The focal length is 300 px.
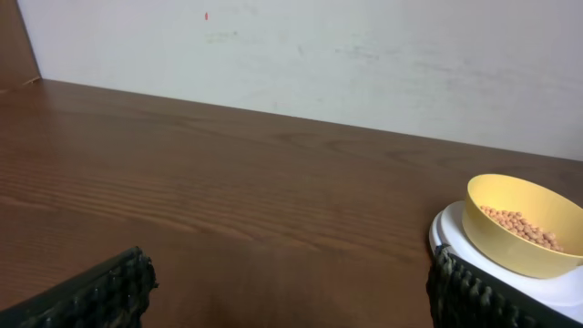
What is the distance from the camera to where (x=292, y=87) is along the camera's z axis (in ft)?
1.908

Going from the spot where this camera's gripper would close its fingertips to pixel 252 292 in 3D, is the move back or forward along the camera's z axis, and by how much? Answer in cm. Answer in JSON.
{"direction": "forward", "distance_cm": 16.7}

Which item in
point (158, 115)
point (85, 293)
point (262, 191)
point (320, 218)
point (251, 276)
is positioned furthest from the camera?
point (158, 115)

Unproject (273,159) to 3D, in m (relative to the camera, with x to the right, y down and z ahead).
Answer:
(-0.031, -0.007, 0.455)

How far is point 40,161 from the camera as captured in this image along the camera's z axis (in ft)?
1.225

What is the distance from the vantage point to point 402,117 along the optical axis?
60.0 cm

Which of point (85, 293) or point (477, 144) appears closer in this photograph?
point (85, 293)

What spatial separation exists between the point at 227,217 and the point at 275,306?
0.395 feet

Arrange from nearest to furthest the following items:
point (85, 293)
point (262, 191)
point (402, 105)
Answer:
point (85, 293) < point (262, 191) < point (402, 105)

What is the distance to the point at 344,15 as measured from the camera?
0.512 m

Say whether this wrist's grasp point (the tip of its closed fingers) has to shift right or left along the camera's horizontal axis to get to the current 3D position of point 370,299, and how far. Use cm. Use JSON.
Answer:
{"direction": "right", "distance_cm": 7.1}

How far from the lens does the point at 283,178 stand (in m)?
0.418

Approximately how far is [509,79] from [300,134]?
0.405m

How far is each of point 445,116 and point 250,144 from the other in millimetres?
396

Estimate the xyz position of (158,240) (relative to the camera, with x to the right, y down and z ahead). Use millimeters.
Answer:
(-137, 76, 296)

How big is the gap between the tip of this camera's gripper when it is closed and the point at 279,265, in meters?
0.206

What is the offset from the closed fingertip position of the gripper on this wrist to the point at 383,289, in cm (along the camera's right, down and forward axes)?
(8.7, 8.6, 18.8)

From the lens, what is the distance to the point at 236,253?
0.968 feet

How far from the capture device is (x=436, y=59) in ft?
1.768

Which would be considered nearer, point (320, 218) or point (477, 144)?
point (320, 218)

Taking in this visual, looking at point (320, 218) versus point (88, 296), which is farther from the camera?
point (320, 218)

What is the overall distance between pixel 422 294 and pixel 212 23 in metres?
0.529

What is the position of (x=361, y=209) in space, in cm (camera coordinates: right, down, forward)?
(8.6, 5.7, 38.2)

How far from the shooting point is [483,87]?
558 mm

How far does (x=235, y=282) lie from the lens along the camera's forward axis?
0.267 metres

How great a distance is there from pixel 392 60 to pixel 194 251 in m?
0.468

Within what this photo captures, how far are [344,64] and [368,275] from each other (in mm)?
395
